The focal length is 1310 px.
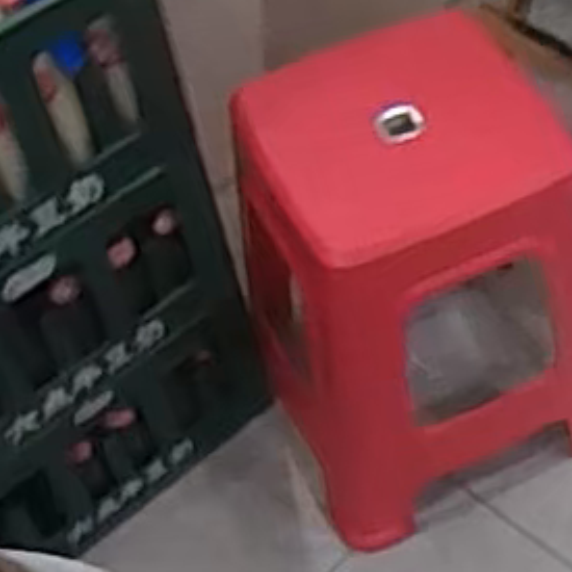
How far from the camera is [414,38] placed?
1.327 metres

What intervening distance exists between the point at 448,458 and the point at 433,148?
358mm

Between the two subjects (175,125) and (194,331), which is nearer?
(175,125)

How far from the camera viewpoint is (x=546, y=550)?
1.499 meters

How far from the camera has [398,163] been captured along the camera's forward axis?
1313mm

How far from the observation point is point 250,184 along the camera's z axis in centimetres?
130.0

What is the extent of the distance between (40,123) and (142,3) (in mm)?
142

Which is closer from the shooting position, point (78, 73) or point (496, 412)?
point (78, 73)

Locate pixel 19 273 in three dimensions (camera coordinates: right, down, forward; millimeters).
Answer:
(-245, -12, 1250)

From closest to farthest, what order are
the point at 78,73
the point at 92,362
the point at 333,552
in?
the point at 78,73
the point at 92,362
the point at 333,552

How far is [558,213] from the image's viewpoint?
4.099 ft

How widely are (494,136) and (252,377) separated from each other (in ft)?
2.022

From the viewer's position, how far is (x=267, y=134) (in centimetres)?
130.5

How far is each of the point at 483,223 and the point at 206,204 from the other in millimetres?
317

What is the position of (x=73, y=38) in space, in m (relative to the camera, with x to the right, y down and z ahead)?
(-0.183, -0.215, 1.163)

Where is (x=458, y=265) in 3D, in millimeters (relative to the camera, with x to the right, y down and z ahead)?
(172, -21, 1301)

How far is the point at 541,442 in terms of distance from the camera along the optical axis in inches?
59.73

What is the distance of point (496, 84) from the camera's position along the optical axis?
1292 mm

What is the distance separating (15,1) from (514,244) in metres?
0.514

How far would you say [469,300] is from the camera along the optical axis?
5.522 feet

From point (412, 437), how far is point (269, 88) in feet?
1.326

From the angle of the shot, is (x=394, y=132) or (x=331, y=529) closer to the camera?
(x=394, y=132)

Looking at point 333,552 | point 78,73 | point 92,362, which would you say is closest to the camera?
point 78,73
